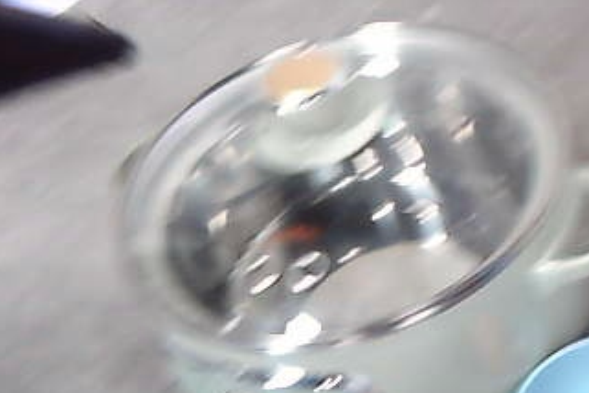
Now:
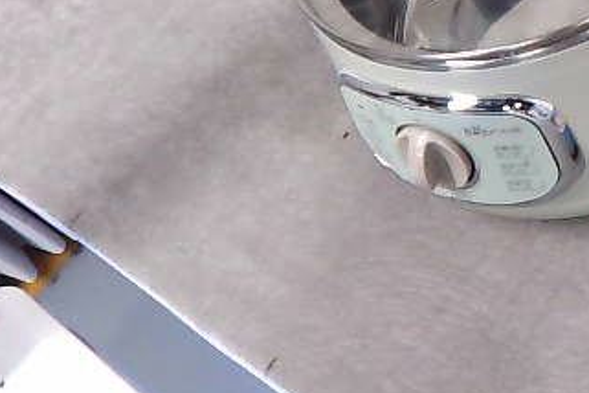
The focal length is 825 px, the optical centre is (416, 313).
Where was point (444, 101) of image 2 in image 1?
[270, 375]
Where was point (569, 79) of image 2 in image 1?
[382, 360]
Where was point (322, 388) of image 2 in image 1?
out of view
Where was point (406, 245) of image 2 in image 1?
out of view
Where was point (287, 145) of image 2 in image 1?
out of view
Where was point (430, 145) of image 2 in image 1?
out of view
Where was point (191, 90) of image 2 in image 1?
[13, 336]
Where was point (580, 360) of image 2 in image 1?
out of view
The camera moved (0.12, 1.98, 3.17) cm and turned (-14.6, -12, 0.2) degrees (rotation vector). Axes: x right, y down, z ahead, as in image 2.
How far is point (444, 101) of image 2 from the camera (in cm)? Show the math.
Same point in image 1: (270, 375)
Lens distortion: small
With the camera's turn undone = (270, 375) rotated by (14.6, 12, -0.2) degrees = (444, 163)
Disparity in y = 163 − 101 = 62 px
Pixels from centre = 163 − 313 = -150 px
Depth = (focal length × move down − pixels from centre × move ahead) / disparity = (825 × 1.98 − (-150) × 3.17) / 62 = (1633.5 − (-475.5)) / 62 = 2109 / 62 = 34.0 cm
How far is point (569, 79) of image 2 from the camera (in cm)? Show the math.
Same point in image 1: (382, 360)
Lens distortion: small
With the camera's turn undone = (382, 360) rotated by (14.6, 12, -0.2) degrees = (558, 146)
Disparity in y = 146 − 79 = 67 px
Pixels from centre = 146 − 313 = -167 px
Depth = (focal length × move down − pixels from centre × move ahead) / disparity = (825 × 1.98 − (-167) × 3.17) / 67 = (1633.5 − (-529.39)) / 67 = 2162.89 / 67 = 32.3 cm
